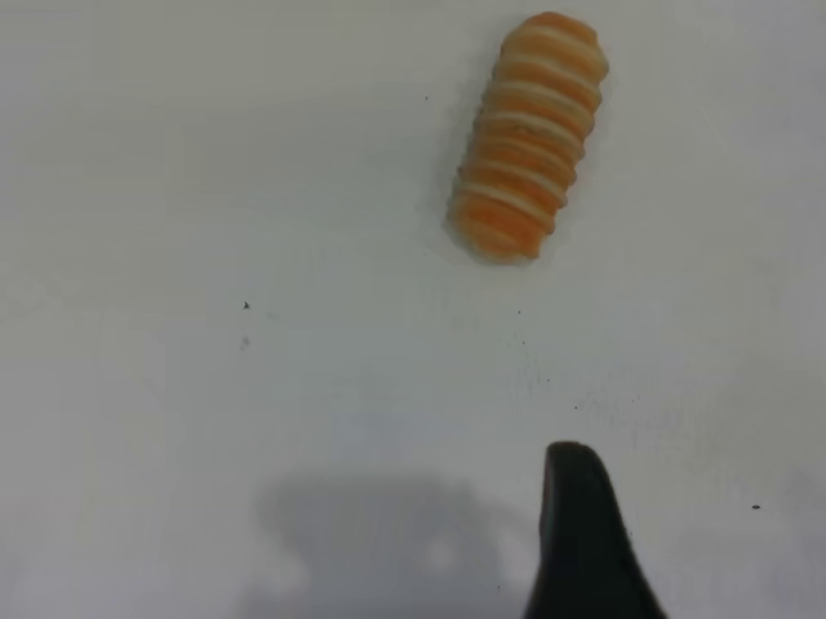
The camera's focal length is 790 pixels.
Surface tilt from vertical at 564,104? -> about 75°
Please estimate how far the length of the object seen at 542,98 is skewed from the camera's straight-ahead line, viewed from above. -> about 17°
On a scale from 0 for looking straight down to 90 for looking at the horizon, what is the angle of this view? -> about 14°
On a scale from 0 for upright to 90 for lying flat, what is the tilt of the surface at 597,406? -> about 90°
